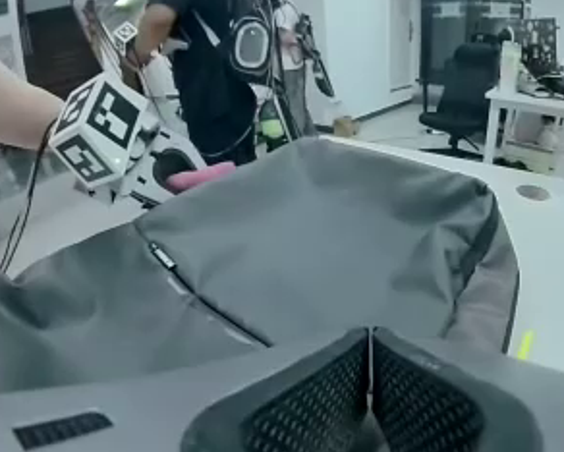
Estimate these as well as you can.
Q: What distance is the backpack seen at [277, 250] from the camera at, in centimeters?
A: From where the picture was taken, the backpack seen at [277, 250] is about 26.2 cm away.
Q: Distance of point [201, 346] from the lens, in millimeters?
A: Relative to the camera, point [201, 346] sits at a depth of 179 mm.
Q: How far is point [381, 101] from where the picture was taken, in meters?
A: The z-distance from the camera to point [381, 101] is 3.753 m.
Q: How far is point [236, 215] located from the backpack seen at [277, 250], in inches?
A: Between point [236, 215] and the backpack seen at [277, 250], the distance is 2.5 in.
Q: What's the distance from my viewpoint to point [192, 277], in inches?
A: Seen from the camera, point [192, 277] lies at a depth of 9.4 in.
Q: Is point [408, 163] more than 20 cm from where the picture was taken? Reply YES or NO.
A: YES.
